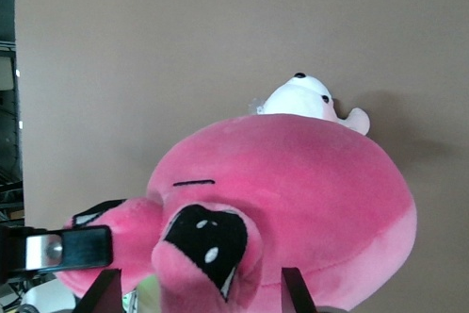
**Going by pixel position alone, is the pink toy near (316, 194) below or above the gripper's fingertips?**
Above.

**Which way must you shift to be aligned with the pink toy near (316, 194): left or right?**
Right.

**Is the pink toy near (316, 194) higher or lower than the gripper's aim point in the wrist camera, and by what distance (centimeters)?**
Up: 3.3 centimetres.

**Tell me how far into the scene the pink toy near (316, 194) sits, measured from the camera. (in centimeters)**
About 18.9 centimetres.

